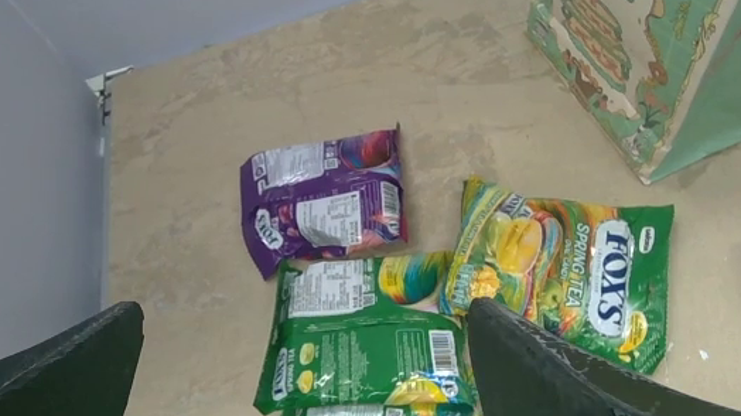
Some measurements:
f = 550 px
**Question:** The purple packet seen at <318, 200>, the green packet seen at <362, 334>: which is nearer to the fingertips?
A. the green packet B. the purple packet
**Answer:** A

